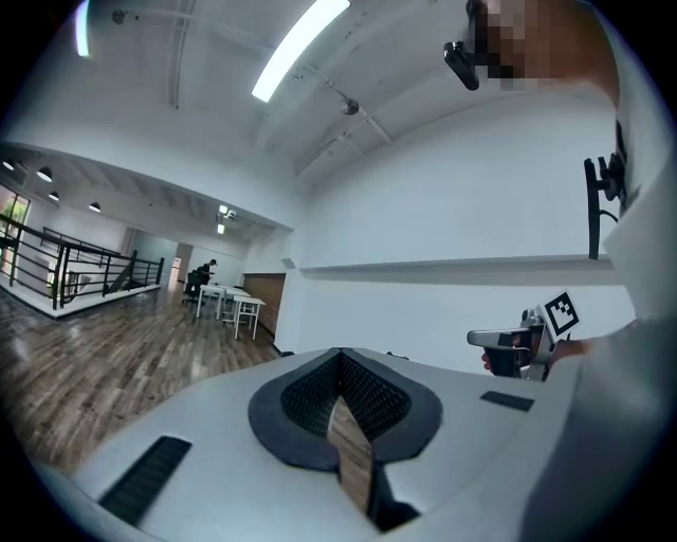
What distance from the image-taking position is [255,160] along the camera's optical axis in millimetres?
2139

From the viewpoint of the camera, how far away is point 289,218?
2.577 m

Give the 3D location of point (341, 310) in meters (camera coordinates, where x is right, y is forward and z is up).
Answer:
(0.017, 1.897, -0.486)

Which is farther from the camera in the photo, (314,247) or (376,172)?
(314,247)

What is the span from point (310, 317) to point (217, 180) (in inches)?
97.09

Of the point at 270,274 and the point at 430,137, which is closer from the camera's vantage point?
the point at 430,137

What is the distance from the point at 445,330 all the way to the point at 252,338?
3231 mm

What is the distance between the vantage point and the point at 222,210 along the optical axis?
355.7 cm

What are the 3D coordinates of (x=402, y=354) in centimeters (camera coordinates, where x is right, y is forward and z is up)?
(54.3, 124.0, -72.4)

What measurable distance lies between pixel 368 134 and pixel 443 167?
1.118m

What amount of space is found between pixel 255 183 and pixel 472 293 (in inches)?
119.02

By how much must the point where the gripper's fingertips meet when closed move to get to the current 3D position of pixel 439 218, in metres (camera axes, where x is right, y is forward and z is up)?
(0.774, 0.993, 0.462)

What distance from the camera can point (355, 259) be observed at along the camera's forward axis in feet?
5.516

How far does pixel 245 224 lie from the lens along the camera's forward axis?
479.3cm

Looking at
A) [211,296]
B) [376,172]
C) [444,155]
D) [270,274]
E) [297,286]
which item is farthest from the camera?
[211,296]

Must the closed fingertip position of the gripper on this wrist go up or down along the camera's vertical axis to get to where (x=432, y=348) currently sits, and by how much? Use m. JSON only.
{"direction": "down", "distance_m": 0.558}

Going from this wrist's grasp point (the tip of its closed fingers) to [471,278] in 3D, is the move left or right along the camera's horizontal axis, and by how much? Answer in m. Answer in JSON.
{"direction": "right", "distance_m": 0.964}

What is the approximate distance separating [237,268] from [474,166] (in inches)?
276.18

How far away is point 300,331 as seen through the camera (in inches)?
96.17

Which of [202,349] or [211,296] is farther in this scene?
[211,296]

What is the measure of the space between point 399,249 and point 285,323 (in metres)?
2.125

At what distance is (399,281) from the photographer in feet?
4.731

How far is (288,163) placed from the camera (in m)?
2.533

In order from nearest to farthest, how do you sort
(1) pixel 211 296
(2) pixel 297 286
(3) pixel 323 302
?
(3) pixel 323 302, (2) pixel 297 286, (1) pixel 211 296

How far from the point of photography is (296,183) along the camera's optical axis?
104.87 inches

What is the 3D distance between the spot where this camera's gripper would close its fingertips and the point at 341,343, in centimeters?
184.8

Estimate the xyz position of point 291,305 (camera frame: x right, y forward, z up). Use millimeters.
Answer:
(-786, 2504, -566)
